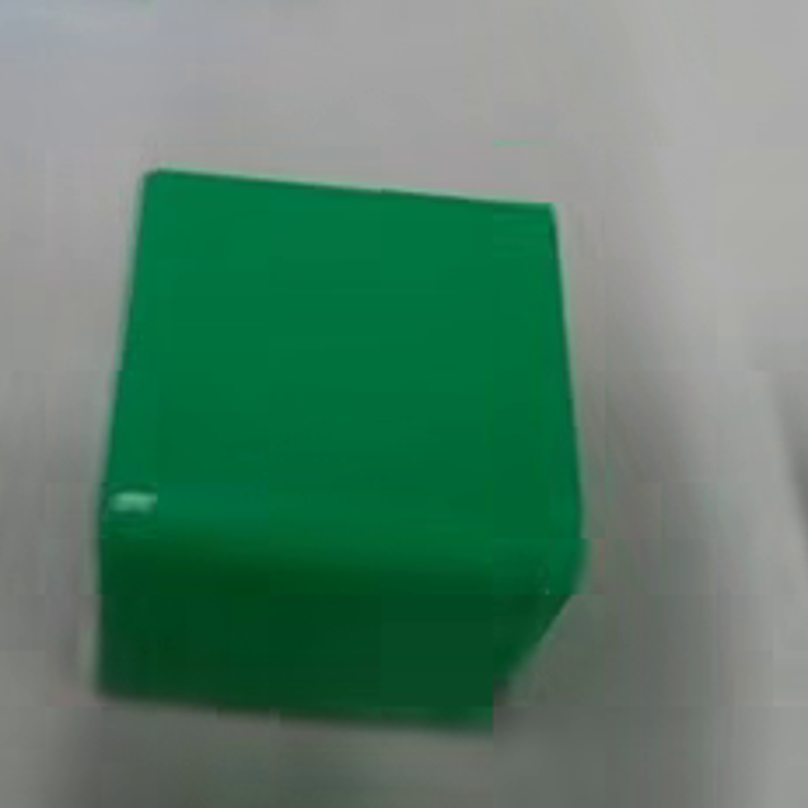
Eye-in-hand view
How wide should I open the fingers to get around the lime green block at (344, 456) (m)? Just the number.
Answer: 0.027
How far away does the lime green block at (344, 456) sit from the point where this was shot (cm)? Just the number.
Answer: 8.0
